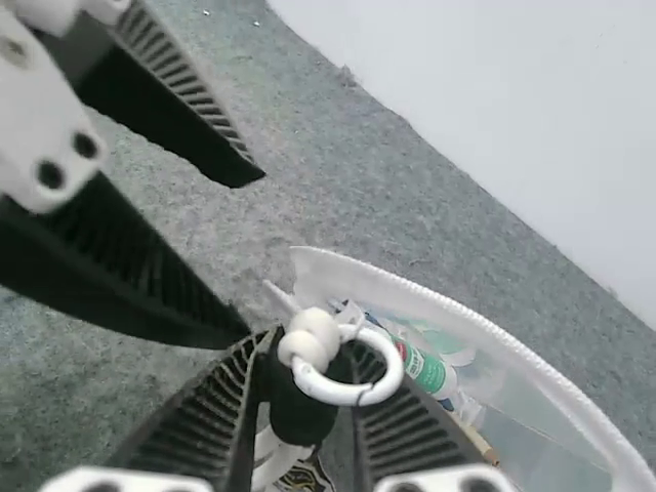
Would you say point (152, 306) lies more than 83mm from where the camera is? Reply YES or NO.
YES
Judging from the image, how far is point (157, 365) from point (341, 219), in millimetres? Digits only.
190
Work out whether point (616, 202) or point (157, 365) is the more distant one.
point (616, 202)
